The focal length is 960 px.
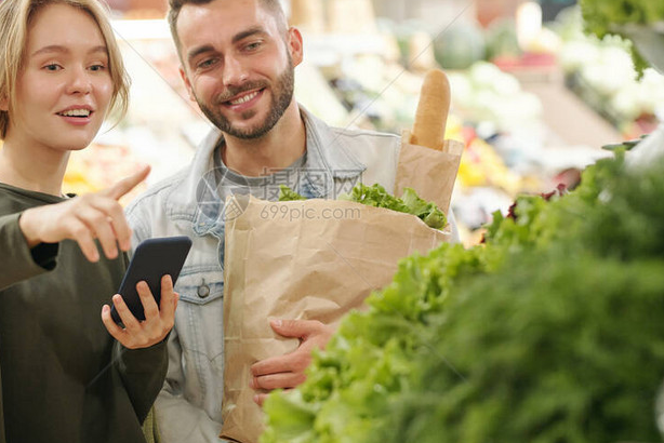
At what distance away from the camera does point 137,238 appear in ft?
6.51

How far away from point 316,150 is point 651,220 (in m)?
1.31

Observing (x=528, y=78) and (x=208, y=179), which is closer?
(x=208, y=179)

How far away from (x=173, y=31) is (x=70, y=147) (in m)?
0.47

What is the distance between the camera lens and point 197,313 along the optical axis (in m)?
1.86

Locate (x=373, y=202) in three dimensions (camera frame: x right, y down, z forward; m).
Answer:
(0.07, -0.03, 1.62)

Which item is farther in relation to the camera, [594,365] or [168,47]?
[168,47]

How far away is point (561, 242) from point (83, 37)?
110 cm

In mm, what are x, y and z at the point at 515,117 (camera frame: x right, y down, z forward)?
(1239, -707, 6529)

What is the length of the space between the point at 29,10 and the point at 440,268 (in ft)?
3.09

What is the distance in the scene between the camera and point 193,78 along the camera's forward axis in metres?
1.92

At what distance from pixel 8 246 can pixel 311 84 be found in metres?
3.58

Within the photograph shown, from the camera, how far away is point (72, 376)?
1658mm

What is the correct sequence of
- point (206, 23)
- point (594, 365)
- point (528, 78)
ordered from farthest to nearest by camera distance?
point (528, 78) > point (206, 23) > point (594, 365)

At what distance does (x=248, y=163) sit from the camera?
79.5 inches

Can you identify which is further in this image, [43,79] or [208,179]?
[208,179]

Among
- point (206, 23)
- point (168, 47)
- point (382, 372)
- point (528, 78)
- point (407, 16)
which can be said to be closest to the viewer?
point (382, 372)

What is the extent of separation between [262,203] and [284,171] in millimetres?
421

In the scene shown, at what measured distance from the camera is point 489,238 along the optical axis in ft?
4.04

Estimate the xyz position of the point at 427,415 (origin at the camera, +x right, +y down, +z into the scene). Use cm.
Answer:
(8, 16, 79)

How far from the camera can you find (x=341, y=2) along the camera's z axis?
6179 mm

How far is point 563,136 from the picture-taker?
6768 mm

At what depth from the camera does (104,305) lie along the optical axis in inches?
66.5
